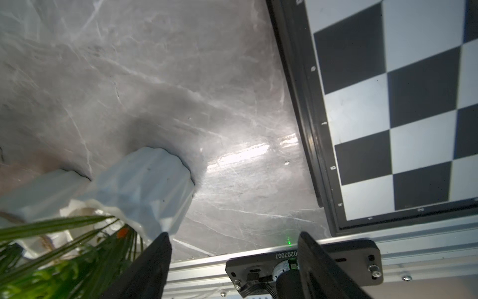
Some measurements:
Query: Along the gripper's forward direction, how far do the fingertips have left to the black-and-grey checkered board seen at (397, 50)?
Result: Approximately 4.8 centimeters.
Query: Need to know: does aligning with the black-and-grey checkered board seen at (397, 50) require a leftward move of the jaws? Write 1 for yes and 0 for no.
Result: 0
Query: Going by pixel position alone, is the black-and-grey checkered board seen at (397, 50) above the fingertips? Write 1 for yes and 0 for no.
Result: 1.
